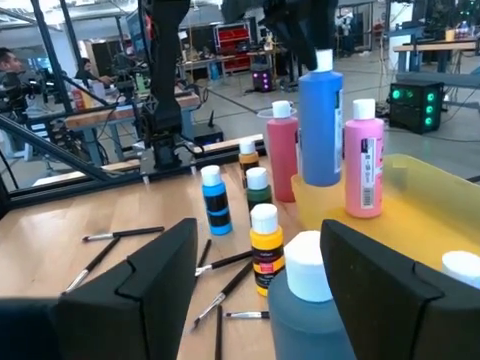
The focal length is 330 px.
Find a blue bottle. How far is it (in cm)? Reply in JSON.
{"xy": [321, 81], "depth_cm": 36.1}
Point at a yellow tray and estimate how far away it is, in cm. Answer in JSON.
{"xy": [444, 216], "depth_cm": 42.7}
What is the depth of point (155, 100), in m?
0.66
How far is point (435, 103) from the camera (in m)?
3.23
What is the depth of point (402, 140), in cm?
319.3
